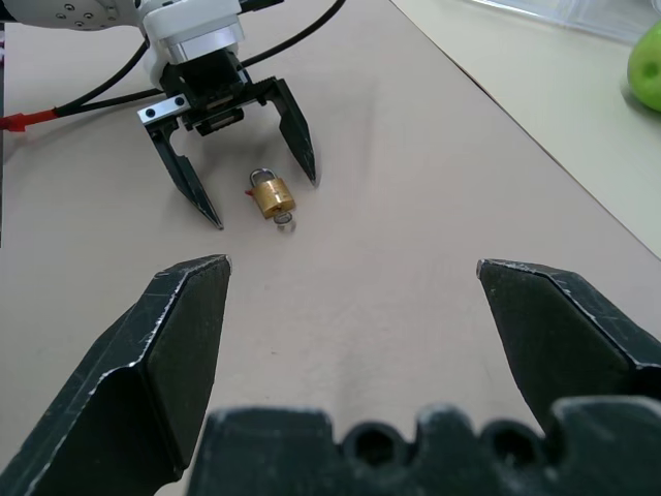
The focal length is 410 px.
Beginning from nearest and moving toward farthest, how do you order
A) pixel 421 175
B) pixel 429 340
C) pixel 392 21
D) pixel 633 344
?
1. pixel 633 344
2. pixel 429 340
3. pixel 421 175
4. pixel 392 21

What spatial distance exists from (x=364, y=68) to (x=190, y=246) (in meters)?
0.21

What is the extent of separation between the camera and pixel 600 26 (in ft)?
1.19

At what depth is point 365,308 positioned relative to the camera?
0.22 m

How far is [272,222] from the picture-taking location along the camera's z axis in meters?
0.25

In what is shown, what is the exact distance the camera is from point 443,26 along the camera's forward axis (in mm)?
394

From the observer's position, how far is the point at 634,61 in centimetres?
31.1

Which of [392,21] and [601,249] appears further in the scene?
[392,21]

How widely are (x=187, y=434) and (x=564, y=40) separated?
449 mm

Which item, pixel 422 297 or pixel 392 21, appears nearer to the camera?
pixel 422 297

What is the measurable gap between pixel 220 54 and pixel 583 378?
0.24 metres

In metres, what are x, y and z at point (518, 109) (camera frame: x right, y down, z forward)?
(0.151, -0.108, 0.315)

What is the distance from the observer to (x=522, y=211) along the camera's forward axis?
254 mm

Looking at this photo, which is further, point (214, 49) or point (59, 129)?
point (59, 129)

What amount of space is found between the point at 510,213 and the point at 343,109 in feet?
0.47

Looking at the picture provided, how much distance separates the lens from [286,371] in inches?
7.85

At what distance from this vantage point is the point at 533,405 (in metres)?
0.08

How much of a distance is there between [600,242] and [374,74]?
8.33 inches

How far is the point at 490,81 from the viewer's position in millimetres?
339

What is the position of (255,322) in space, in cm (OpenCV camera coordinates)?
(-3.6, 4.0, 21.4)

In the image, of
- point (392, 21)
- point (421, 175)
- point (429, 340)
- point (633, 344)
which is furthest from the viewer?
point (392, 21)

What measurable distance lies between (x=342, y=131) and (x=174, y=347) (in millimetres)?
252

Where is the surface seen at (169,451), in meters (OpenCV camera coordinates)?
(-0.025, 0.033, 0.065)
